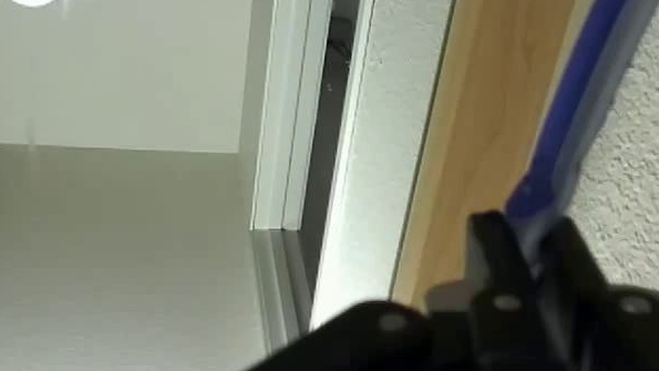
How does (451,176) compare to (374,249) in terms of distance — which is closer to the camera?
(451,176)

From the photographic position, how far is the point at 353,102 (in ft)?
3.769

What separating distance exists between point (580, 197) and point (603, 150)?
0.125 feet

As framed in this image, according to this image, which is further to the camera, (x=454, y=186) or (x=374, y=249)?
(x=374, y=249)

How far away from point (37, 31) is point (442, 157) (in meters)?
2.561

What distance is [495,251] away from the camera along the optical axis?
0.489ft

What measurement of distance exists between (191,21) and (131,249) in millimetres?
811

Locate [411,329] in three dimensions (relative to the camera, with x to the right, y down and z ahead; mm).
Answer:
(12, 21, 117)

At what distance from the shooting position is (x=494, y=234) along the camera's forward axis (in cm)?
15.4

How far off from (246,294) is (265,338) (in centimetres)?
19.5

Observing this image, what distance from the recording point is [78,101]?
114.70 inches

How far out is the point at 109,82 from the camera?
9.457 feet

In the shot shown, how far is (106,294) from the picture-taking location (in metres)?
2.335

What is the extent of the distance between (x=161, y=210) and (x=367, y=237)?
1.710 metres

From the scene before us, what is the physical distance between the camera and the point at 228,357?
2162mm

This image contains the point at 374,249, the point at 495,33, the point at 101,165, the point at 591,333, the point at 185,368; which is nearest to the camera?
the point at 591,333

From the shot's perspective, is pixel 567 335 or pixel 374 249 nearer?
pixel 567 335

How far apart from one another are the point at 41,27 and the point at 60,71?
16.4 cm

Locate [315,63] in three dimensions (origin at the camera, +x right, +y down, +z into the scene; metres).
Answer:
(-0.035, -0.322, 2.144)

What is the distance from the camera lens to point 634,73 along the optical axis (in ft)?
1.470

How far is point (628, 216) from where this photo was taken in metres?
0.455

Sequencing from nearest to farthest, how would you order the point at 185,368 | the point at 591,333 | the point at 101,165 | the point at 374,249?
the point at 591,333 → the point at 374,249 → the point at 185,368 → the point at 101,165

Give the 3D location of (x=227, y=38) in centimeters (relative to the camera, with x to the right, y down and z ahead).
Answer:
(-34.8, -51.1, 283.5)
